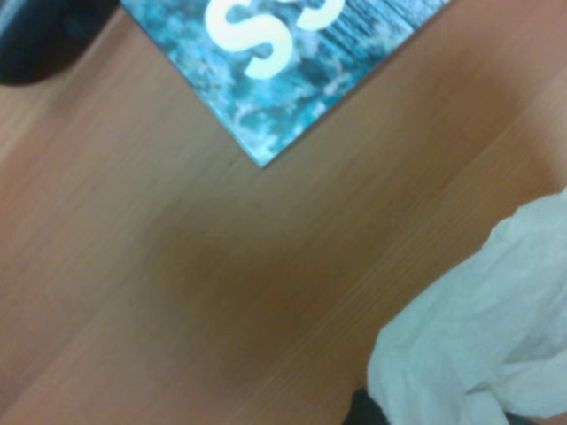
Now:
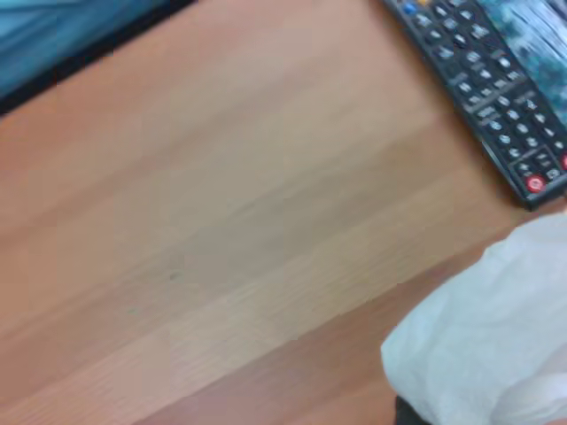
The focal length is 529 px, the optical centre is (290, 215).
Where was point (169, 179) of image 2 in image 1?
out of view
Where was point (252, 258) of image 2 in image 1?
out of view
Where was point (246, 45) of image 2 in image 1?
out of view
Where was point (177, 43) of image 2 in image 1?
out of view
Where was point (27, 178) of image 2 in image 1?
out of view
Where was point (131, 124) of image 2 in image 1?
out of view
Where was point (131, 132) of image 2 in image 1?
out of view
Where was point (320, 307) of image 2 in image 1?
out of view
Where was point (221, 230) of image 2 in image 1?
out of view
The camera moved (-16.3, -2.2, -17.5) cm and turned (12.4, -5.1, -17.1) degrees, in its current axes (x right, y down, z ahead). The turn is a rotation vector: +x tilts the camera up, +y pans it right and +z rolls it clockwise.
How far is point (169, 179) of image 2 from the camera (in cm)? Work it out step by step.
Same point in image 1: out of view, so can't triangulate
Depth ≈ 31.3 cm
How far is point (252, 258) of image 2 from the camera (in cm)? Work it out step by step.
Same point in image 1: out of view, so can't triangulate
Depth ≈ 30.5 cm
